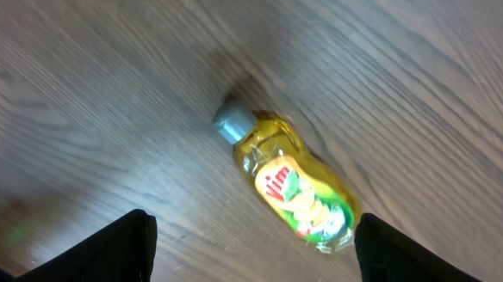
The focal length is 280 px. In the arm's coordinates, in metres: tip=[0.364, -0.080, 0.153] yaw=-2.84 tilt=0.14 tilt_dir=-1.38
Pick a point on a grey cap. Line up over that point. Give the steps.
Grey cap: pixel (233, 119)
Going straight down, the gripper lands at: (249, 118)
Gap right in the image ≈ -0.013 m
Gap up in the image ≈ 0.000 m
Image right, in the arm's axes = (cos(yaw), sin(yaw)) = (cos(-2.84), sin(-2.84)) = (-0.955, -0.297)
Image up, in the arm's axes = (-sin(yaw), cos(yaw)) = (0.297, -0.955)
Move = gap right × image right + gap up × image up = -0.013 × (-0.955, -0.297) + 0.000 × (0.297, -0.955) = (0.012, 0.004) m
Target = tip + move = (0.364, -0.080) + (0.012, 0.004) = (0.376, -0.076) m
Length of the move = √(0.012² + 0.004²) = 0.013 m
Lined up before moving (within 0.02 m)? 0.013 < 0.02, so yes
